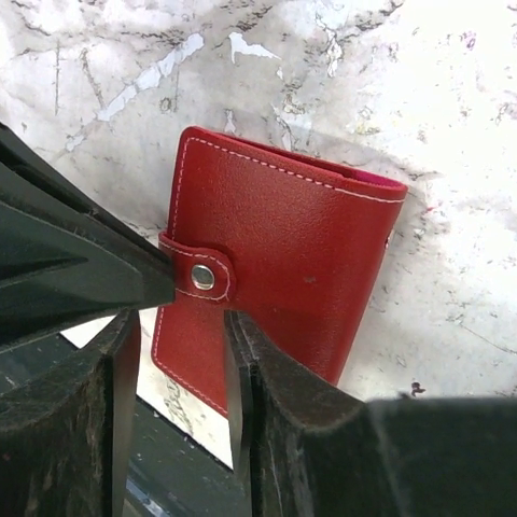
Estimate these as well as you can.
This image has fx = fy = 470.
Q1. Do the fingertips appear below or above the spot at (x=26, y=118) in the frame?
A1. below

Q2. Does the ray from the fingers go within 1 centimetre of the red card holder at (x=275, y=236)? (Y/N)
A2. N

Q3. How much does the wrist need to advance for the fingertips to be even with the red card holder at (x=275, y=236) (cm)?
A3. 2 centimetres

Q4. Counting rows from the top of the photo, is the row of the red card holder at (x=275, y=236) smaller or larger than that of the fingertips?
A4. smaller

